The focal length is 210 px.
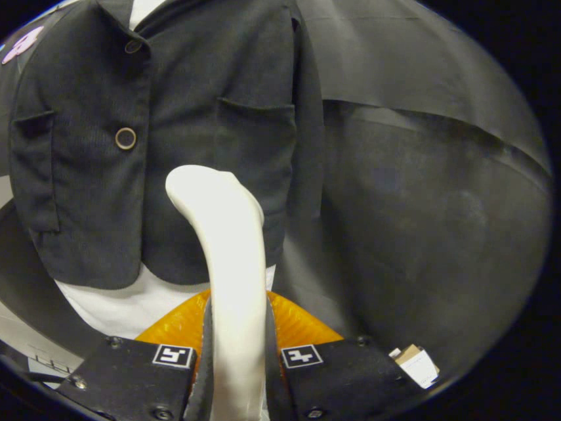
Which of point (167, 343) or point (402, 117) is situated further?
point (402, 117)

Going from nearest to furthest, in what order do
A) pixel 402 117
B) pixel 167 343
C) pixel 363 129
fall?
pixel 167 343
pixel 402 117
pixel 363 129

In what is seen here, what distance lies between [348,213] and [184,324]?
0.51 metres

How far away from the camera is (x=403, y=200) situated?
15.99 inches

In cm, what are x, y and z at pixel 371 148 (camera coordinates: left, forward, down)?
(-21.8, 44.0, -16.2)

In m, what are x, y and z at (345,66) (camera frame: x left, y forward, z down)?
(-0.196, 0.405, -0.427)

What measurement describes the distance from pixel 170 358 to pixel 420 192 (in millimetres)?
475

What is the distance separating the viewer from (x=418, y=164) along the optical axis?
1.177 ft

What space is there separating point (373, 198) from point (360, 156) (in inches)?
4.64

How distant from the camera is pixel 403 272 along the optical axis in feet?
1.37

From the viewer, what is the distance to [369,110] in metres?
0.41

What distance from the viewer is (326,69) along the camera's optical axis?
0.45m

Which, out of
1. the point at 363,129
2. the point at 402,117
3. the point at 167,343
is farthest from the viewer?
the point at 363,129

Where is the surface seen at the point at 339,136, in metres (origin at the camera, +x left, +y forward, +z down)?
(-0.159, 0.502, -0.214)

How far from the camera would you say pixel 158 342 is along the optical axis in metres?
0.06

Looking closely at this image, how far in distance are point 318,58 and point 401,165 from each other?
1.368ft

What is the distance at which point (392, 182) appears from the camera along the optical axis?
42.0 cm

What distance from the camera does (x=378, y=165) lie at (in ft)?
1.44

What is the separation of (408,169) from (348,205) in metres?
0.20

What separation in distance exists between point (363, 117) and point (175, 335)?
0.54 meters

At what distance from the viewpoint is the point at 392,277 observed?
444 mm

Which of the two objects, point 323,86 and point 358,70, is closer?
point 358,70
